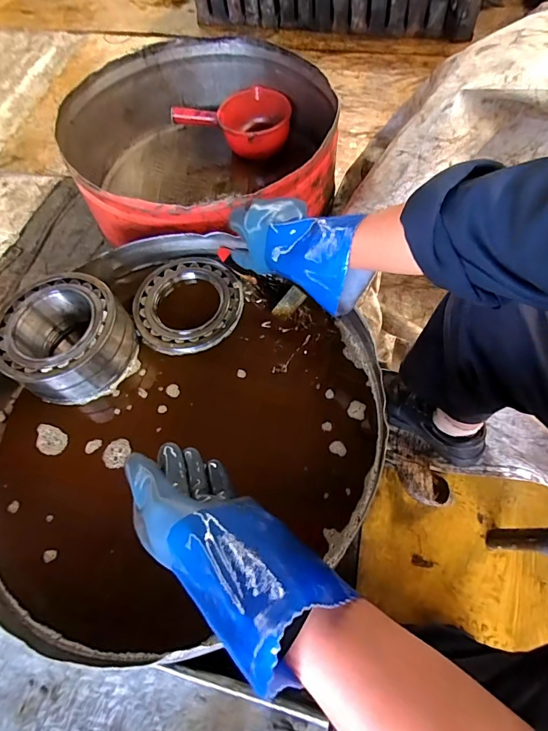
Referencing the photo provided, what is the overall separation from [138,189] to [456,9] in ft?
4.302

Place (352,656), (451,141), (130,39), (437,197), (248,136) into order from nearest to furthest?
(352,656) < (437,197) < (451,141) < (248,136) < (130,39)

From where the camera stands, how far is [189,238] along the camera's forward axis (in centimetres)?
67.3

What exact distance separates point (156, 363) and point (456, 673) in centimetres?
50.1

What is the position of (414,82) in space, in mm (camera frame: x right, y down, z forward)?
(491, -986, 1361)

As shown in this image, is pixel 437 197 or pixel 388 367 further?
pixel 388 367

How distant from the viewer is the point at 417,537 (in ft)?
2.512

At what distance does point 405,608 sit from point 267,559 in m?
0.583

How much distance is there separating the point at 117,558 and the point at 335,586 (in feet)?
1.058

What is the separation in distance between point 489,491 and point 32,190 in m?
1.502

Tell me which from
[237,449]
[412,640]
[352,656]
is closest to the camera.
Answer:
[352,656]

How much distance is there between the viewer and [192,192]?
98.3 centimetres

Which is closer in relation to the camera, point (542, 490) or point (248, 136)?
point (542, 490)

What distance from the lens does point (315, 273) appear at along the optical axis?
451 millimetres

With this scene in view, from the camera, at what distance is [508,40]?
2.140 ft

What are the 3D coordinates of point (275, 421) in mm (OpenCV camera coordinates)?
(3, 76, 560)

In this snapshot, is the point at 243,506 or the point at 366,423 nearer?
the point at 243,506

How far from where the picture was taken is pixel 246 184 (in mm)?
992

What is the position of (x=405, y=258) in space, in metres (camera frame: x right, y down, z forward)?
(0.134, -0.109, 0.405)

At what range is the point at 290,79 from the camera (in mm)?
945

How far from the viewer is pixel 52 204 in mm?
1197

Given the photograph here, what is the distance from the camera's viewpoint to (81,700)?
1.917 ft

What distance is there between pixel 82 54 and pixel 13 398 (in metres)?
1.623
